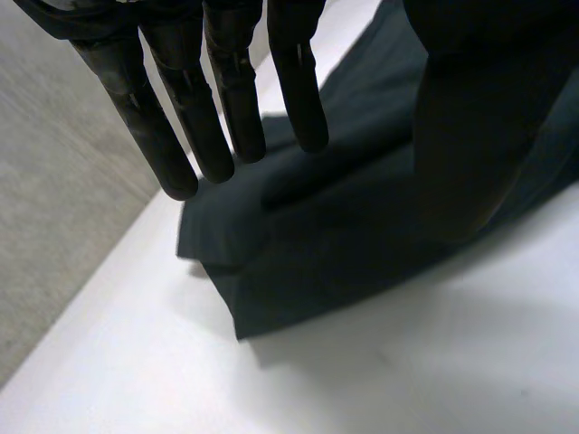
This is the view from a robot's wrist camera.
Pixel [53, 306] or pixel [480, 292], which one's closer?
pixel [480, 292]
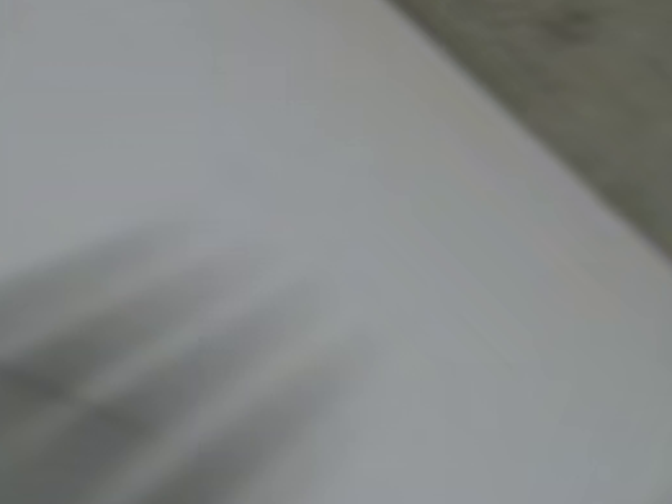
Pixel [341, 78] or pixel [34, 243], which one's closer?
pixel [34, 243]
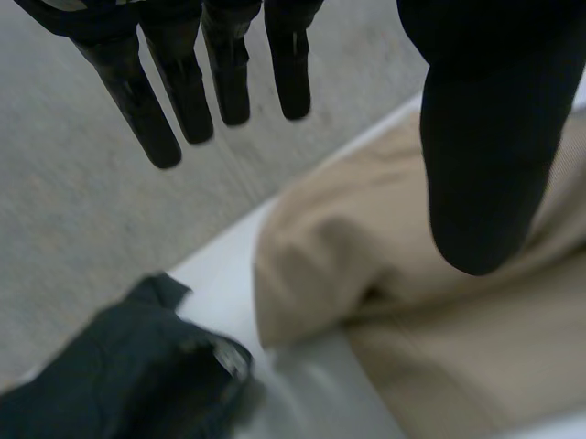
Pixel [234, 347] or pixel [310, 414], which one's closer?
pixel [310, 414]
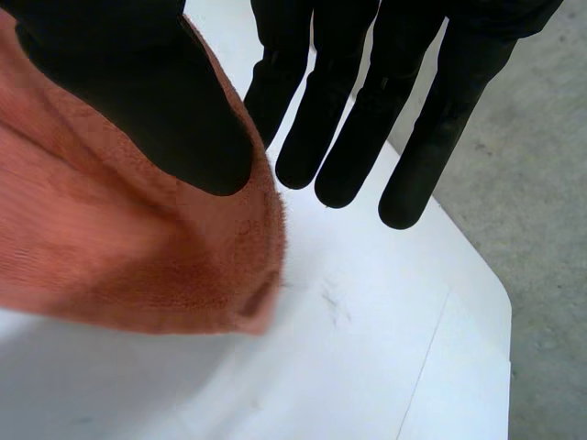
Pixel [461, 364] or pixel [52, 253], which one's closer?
pixel [52, 253]
